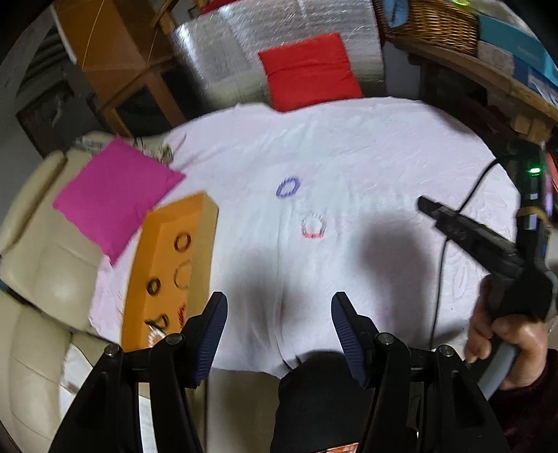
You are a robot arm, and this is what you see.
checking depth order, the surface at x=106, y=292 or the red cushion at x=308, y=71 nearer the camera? The closer one is the surface at x=106, y=292.
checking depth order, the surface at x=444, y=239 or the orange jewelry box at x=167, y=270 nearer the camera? The closer one is the surface at x=444, y=239.
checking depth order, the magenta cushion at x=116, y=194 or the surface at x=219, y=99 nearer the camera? The closer one is the magenta cushion at x=116, y=194.
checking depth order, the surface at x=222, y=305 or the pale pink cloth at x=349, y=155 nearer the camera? The closer one is the surface at x=222, y=305.
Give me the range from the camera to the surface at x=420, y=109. About 56.9cm.
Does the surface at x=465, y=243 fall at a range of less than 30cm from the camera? Yep.
